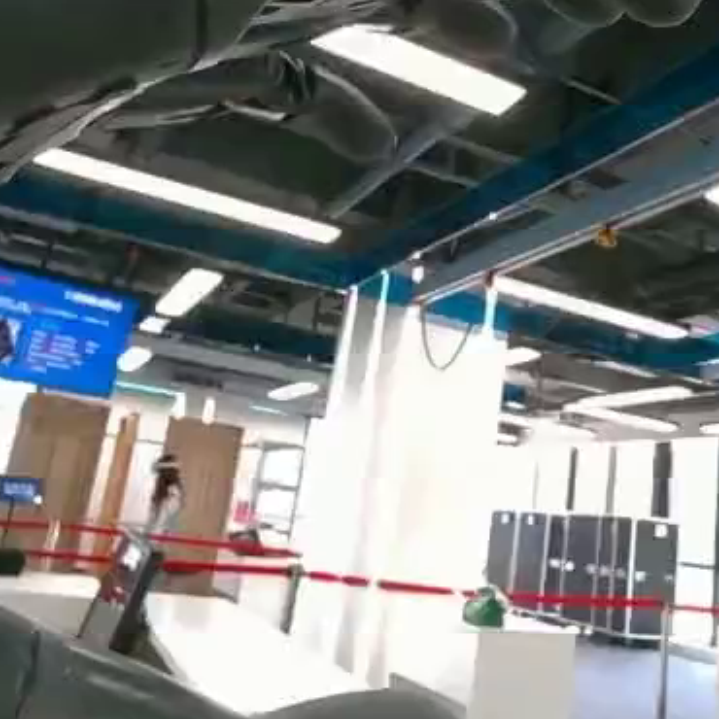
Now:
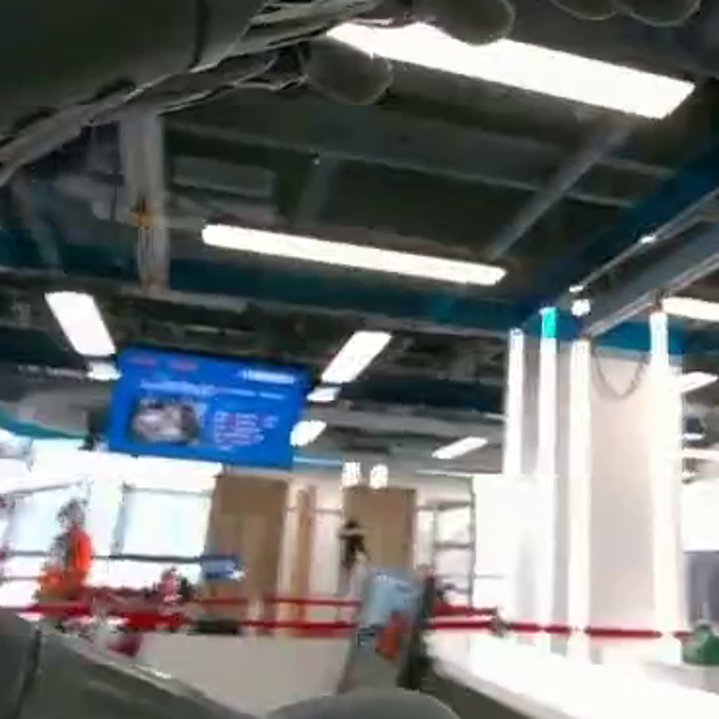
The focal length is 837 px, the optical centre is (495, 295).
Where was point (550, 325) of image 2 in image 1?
[386, 287]
